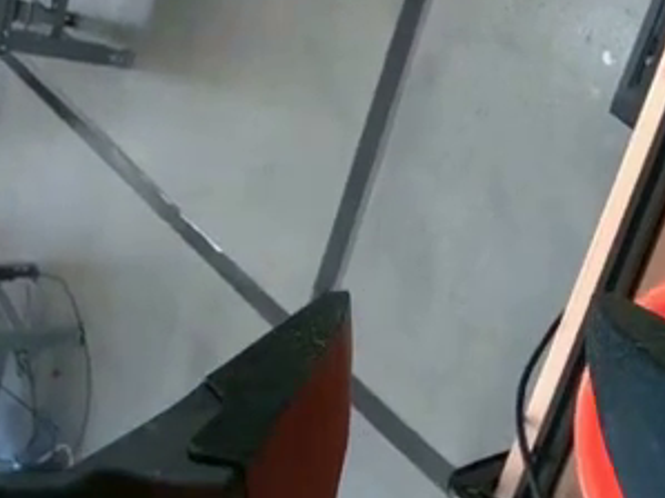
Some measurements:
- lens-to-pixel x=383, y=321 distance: 1.82 metres
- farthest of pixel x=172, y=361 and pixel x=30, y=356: pixel x=30, y=356
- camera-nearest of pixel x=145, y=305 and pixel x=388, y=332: pixel x=388, y=332
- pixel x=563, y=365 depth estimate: 0.49 metres
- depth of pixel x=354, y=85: 1.89 metres
